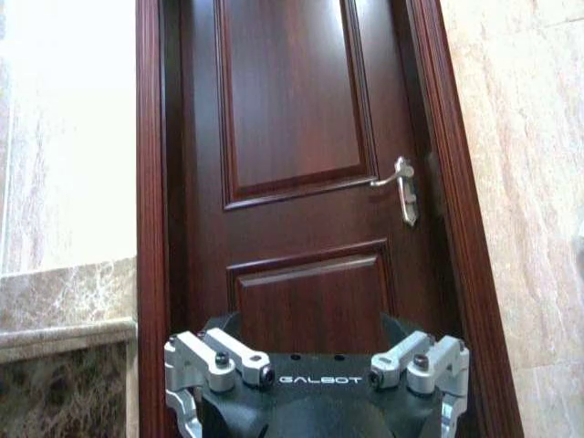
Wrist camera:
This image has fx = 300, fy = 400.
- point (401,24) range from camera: 35 inches.
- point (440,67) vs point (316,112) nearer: Point (440,67).
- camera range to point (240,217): 34 inches.
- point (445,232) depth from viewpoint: 29 inches.
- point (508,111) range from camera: 29 inches.
